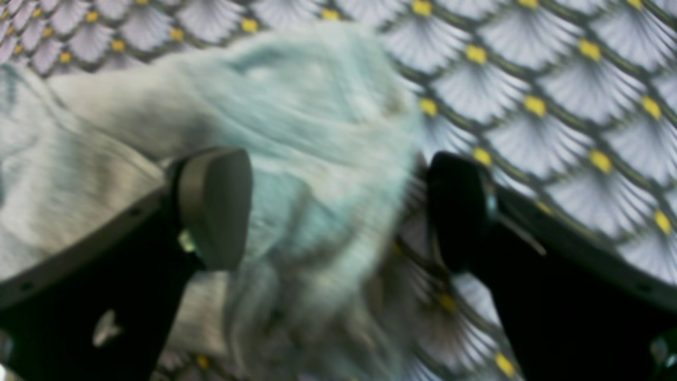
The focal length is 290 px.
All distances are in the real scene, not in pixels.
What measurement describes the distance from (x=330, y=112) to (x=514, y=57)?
7.4 cm

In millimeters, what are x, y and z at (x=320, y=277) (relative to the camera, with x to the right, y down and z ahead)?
(-6, 28, 95)

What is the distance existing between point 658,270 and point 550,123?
0.063 m

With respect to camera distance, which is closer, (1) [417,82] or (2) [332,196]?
(2) [332,196]

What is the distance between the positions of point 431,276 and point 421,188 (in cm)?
3.8

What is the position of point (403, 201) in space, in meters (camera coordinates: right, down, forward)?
(0.024, 0.004, 0.106)

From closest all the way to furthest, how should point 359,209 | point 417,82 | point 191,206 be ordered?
1. point 191,206
2. point 359,209
3. point 417,82

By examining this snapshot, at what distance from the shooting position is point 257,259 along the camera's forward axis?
0.098 metres

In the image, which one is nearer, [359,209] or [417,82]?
[359,209]

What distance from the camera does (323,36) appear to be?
0.097m

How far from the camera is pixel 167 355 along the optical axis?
145mm

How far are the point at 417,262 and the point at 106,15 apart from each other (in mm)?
196

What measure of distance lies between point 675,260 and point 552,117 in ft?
0.211

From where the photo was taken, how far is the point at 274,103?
98 mm

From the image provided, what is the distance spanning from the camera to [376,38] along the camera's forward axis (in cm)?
11.4

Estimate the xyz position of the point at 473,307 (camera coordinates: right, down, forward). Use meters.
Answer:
(0.053, 0.046, 0.114)

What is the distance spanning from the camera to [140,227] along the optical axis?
0.202ft

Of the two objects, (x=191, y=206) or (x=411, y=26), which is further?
(x=411, y=26)

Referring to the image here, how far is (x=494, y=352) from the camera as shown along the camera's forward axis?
0.112m

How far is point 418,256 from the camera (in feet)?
0.388

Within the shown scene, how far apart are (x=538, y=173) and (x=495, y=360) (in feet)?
0.242

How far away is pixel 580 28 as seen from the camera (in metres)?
0.103

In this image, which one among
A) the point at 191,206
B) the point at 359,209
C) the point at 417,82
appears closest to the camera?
the point at 191,206
